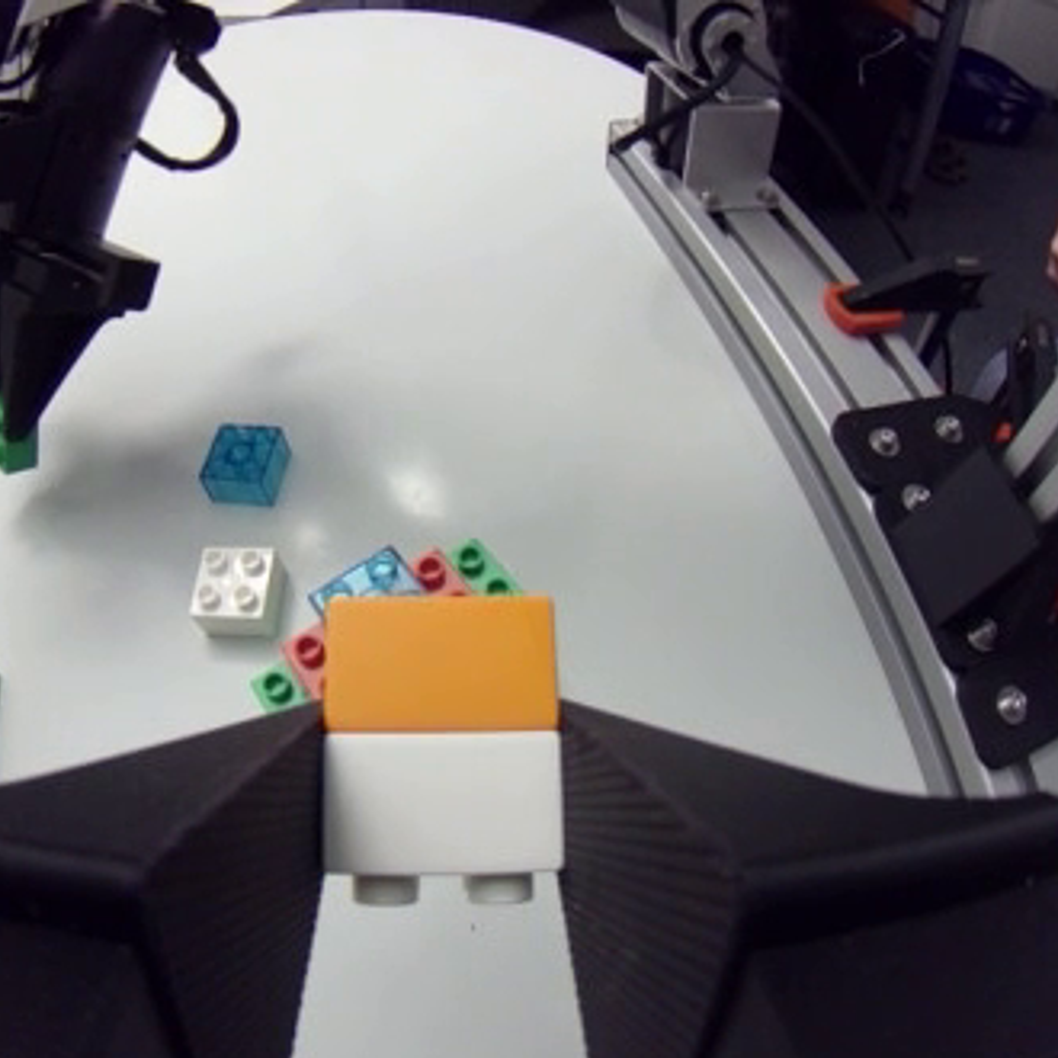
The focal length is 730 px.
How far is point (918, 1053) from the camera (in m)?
0.024
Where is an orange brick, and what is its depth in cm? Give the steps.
Position in the image: (447, 658)
Edges: (338, 663), (553, 663)
Size in the image = 553 − 338 = 215 px
Real size ≈ 2.9 cm
Depth = focal length × real size ÷ size in the image = 730 × 2.9 ÷ 215 = 9.8 cm
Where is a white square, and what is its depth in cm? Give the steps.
Position in the image: (238, 581)
Edges: (193, 591), (283, 591)
Size in the image = 283 − 193 = 90 px
Real size ≈ 3.6 cm
Depth = focal length × real size ÷ size in the image = 730 × 3.6 ÷ 90 = 29.2 cm
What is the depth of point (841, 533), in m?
0.272
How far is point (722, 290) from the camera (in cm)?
33.6
